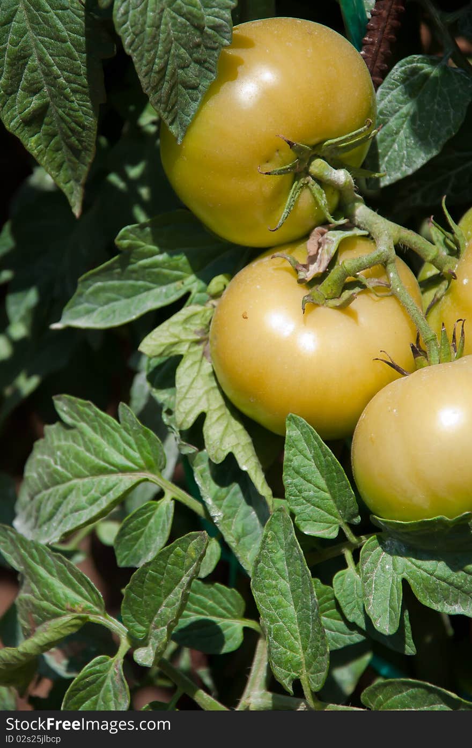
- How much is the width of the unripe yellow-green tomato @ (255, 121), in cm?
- approximately 7.4 cm
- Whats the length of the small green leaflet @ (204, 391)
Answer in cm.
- approximately 7.0 cm
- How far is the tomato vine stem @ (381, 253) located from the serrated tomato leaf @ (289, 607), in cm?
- approximately 11.8 cm
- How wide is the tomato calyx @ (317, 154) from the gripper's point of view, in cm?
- approximately 4.8 cm
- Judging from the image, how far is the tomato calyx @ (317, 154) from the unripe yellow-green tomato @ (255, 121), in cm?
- approximately 2.7 cm
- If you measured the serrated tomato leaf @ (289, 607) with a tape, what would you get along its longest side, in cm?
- approximately 5.7 cm
